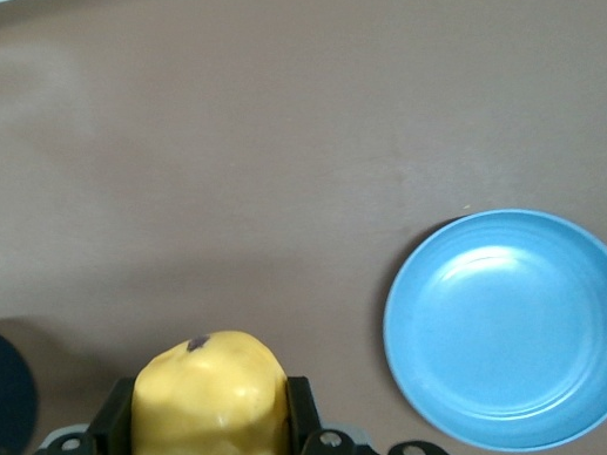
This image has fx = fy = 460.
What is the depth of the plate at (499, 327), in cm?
37.9
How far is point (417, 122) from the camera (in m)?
0.398
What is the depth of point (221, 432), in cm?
12.6
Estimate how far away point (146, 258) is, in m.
0.426
